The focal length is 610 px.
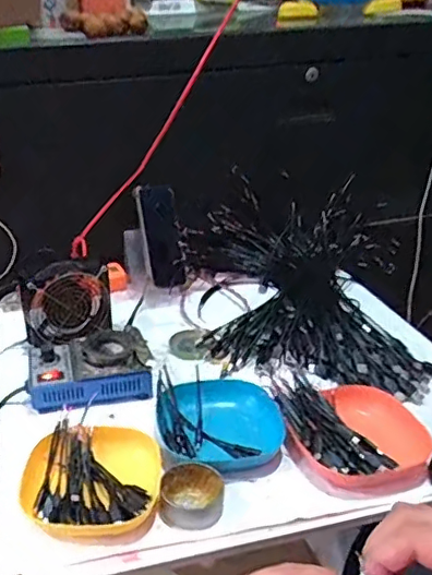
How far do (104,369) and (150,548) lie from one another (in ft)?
0.793

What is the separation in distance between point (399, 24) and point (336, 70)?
121 mm

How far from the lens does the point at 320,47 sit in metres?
1.084

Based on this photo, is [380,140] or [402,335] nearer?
[402,335]

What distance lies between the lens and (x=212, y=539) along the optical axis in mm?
577

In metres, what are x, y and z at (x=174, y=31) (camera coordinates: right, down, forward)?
(-0.088, -0.516, 1.253)

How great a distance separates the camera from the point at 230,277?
1.043m

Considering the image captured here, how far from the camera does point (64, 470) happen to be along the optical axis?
2.035 feet

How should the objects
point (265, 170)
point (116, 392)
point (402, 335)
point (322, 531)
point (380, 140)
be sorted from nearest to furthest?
point (322, 531), point (116, 392), point (402, 335), point (265, 170), point (380, 140)

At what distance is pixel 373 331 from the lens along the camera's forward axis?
859 mm

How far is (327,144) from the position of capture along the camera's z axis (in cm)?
114.2

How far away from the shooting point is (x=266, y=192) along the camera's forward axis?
108.4 centimetres

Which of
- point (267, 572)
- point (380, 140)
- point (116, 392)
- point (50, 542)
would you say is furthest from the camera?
point (380, 140)

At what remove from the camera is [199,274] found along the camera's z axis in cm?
102.9

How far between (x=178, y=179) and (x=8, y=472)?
0.574 meters

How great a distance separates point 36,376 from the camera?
0.722 m

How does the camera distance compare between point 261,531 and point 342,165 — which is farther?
point 342,165

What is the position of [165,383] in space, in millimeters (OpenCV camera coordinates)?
(-62, 116, 730)

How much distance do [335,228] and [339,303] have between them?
0.287 m

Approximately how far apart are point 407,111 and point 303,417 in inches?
26.95

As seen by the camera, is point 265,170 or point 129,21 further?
point 265,170

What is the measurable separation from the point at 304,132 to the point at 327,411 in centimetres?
58.2

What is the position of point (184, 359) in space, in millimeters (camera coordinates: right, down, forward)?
(-43, 98, 824)
